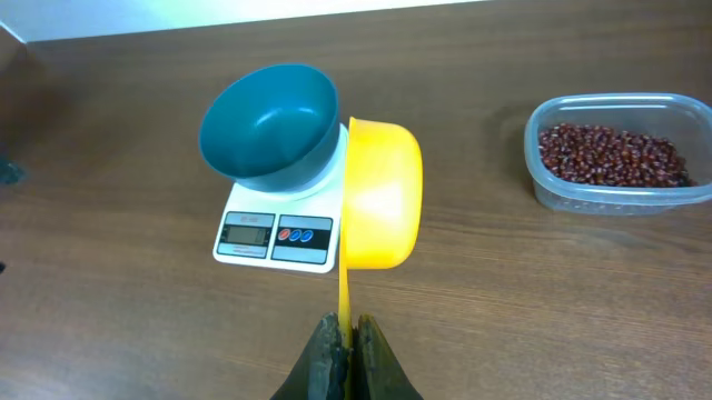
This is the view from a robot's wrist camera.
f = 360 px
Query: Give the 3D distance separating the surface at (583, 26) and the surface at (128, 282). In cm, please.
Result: 72
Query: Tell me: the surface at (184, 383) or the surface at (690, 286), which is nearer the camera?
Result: surface at (690, 286)
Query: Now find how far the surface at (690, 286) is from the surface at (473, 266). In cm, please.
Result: 19
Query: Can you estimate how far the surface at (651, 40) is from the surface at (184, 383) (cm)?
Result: 72
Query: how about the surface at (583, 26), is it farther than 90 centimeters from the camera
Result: No
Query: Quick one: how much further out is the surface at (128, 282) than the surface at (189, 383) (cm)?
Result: 8
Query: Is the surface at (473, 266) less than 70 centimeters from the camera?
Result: Yes
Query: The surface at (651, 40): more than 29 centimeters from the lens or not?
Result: Yes
